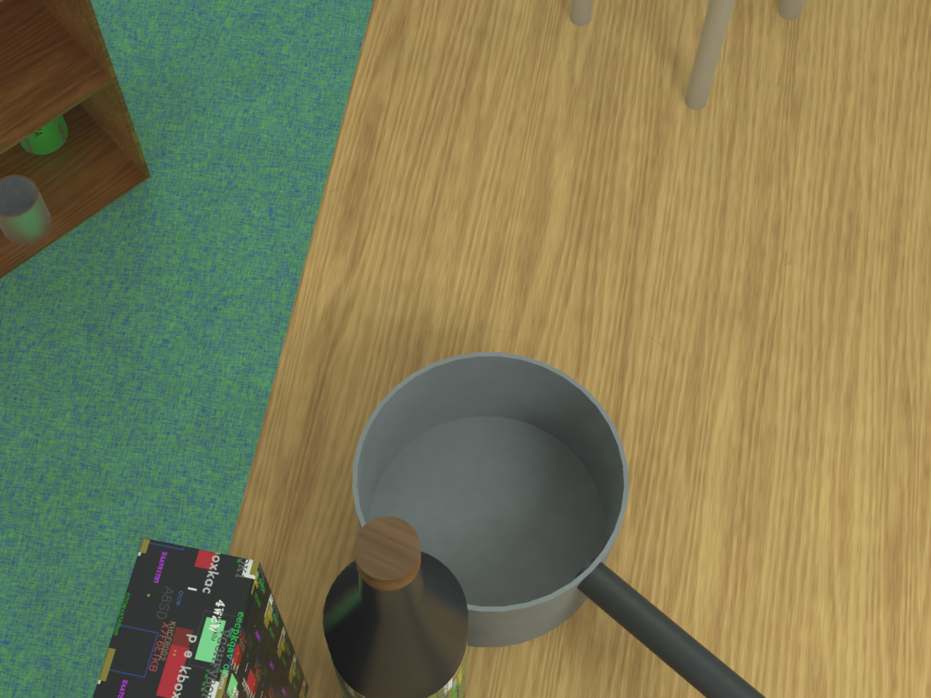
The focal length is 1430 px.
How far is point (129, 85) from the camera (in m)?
2.23
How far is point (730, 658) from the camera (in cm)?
92.7
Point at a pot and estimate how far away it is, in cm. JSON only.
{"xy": [517, 502], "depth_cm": 96.8}
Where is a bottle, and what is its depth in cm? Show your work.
Position in the image: (396, 619)
Opposite edges: (324, 607), (466, 607)
Span in pixels = 466 − 324 = 142 px
Real span ≈ 7.3 cm
Depth = focal length × real span ÷ span in pixels = 1430 × 7.3 ÷ 142 = 73.5 cm
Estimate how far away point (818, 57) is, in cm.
113.9
